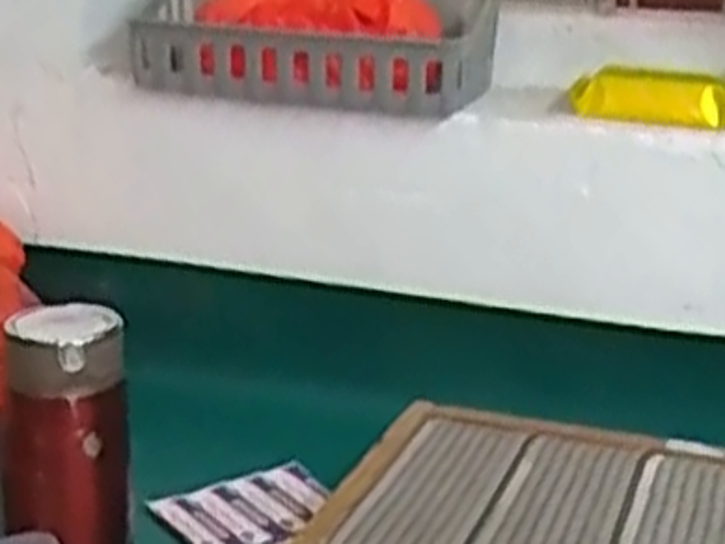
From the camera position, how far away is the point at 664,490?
676 mm

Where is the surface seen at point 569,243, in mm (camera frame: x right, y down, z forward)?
(143, -20, 890)

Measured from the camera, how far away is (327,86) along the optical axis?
904 mm

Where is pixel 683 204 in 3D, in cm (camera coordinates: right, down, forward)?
(21.3, -4.5, 85.9)

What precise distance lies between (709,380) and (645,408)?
4.9 cm

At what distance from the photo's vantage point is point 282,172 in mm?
943

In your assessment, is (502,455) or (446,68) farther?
(446,68)

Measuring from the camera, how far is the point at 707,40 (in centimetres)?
94.8

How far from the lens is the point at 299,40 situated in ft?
2.94

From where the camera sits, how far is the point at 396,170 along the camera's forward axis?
35.57 inches

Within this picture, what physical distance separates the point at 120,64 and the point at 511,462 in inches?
19.47

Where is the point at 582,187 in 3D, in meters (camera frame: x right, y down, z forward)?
(0.149, -0.058, 0.876)

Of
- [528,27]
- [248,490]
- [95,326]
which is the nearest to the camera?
[95,326]

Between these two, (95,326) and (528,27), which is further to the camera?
(528,27)

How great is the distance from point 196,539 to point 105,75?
0.41 metres

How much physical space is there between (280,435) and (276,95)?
0.24 metres

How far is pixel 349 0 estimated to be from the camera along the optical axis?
90.9cm

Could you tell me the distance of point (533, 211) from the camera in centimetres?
88.6

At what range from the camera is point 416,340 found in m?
0.93

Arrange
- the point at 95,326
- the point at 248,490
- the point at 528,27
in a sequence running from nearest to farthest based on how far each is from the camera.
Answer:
the point at 95,326
the point at 248,490
the point at 528,27

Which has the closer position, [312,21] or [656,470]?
[656,470]

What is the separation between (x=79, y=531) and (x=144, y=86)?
387mm

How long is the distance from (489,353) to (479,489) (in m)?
0.27
